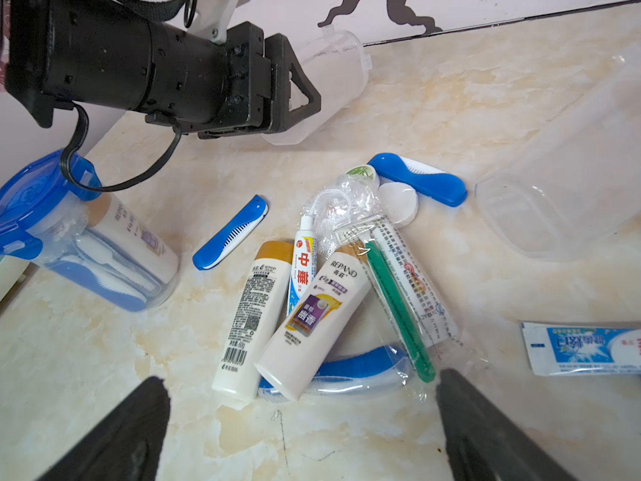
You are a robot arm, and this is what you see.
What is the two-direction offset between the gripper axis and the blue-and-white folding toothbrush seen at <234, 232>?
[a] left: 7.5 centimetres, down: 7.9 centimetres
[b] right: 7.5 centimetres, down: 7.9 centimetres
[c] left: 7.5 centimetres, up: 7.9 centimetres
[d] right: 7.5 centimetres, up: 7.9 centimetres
a
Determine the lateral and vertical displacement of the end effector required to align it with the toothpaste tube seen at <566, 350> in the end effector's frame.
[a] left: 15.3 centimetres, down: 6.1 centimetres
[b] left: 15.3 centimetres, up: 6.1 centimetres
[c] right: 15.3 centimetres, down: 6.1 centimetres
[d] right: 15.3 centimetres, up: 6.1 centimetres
c
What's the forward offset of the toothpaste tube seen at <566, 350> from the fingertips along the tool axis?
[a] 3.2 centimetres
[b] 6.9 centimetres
b
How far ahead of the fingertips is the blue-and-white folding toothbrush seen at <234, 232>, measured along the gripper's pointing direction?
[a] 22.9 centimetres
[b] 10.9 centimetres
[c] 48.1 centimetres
a
